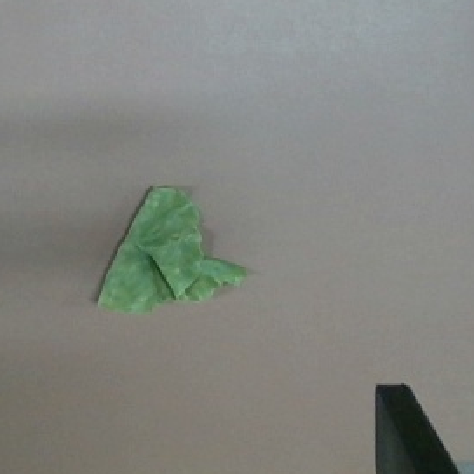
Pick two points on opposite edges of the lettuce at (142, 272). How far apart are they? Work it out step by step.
Real size ≈ 10.8 cm
Endpoints: (99, 305), (202, 230)
Apparent size = sqrt((202 - 99)^2 + (305 - 230)^2) = 127 px
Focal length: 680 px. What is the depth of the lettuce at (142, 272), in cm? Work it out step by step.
Depth = focal length * real size / apparent size = 680 * 10.8 / 127 = 57.8 cm
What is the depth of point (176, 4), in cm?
53.0
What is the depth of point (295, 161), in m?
0.556
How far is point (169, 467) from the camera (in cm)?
60.0
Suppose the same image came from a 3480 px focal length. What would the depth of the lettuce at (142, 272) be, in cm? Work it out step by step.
Depth = focal length * real size / apparent size = 3480 * 10.8 / 127 = 295.9 cm
